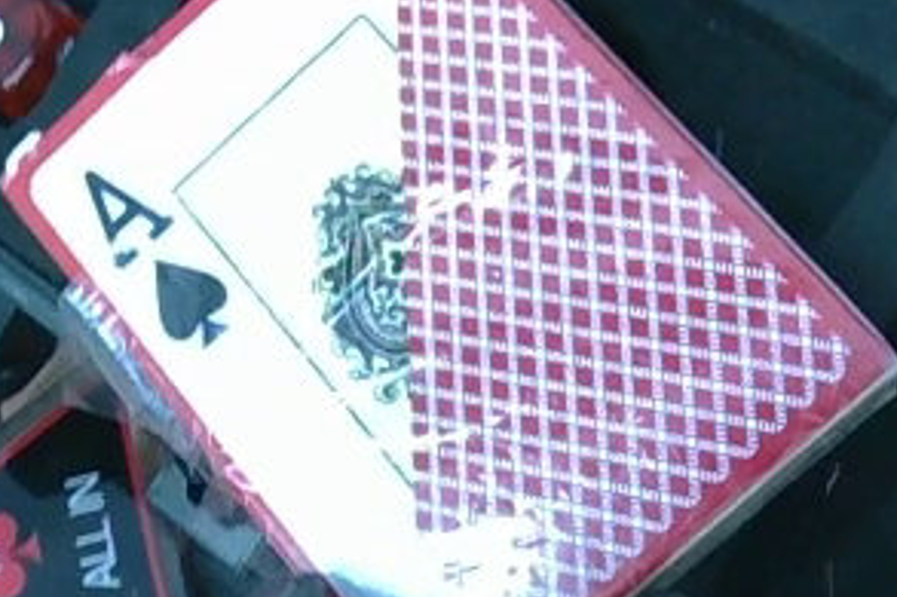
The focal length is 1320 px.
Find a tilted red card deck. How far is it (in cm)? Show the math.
Pixel: (469, 307)
Edge pixels: (212, 474), (650, 92)
Size in the image = sqrt((650 - 212)**2 + (474 - 92)**2) = 581 px
True size ~ 6.5 cm
Depth = focal length * true size / size in the image = 1320 * 6.5 / 581 = 14.8 cm
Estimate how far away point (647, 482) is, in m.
0.138
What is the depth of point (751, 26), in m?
0.164
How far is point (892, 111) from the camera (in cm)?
15.9
